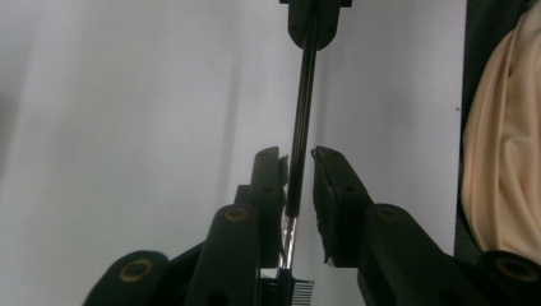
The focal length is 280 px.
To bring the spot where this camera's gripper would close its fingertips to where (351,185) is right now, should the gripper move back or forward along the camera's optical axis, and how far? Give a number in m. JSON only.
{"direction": "back", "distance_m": 0.031}

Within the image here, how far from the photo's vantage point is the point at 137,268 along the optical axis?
5.7 cm

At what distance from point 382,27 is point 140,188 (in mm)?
197

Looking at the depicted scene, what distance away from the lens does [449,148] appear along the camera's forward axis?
0.593ft

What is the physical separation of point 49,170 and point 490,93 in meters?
0.332

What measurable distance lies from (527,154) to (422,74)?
10.2cm

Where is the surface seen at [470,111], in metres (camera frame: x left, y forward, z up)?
(-0.171, 0.233, 0.035)

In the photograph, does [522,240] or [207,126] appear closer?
[207,126]

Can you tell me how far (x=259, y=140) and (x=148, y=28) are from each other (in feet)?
0.367

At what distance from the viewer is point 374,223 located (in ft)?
0.222

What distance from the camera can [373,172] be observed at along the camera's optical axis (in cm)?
17.7

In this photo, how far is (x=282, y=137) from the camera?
180mm

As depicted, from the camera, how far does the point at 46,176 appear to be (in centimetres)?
17.4

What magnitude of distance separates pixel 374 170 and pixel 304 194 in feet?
0.158

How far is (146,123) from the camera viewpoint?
181mm

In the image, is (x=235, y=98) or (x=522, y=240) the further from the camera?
(x=522, y=240)

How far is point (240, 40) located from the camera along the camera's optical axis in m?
0.191

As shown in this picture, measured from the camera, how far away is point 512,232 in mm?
212

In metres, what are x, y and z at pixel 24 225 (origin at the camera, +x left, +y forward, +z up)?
(0.151, 0.169, -0.045)

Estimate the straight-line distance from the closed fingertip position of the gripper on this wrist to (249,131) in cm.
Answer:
7.5

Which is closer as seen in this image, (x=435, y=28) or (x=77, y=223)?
(x=77, y=223)

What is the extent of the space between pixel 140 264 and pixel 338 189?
53 mm

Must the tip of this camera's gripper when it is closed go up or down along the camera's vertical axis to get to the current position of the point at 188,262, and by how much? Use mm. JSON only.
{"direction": "down", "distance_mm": 19}

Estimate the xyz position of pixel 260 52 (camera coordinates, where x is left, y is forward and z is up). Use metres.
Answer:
(0.006, 0.190, 0.069)

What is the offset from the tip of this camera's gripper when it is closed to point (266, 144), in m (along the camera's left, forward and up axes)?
(0.013, 0.067, 0.012)
